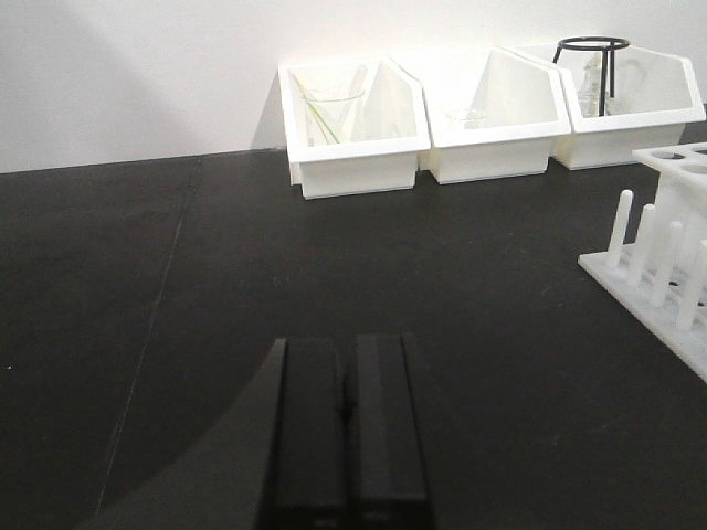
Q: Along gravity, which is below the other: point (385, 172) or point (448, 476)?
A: point (385, 172)
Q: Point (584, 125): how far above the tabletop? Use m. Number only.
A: 0.060
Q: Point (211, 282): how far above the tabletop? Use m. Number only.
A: 0.000
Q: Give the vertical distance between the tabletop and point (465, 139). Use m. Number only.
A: 0.060
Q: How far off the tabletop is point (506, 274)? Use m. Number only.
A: 0.000
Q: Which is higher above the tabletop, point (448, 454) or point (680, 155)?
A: point (448, 454)
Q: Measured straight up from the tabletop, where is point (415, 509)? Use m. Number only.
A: 0.186
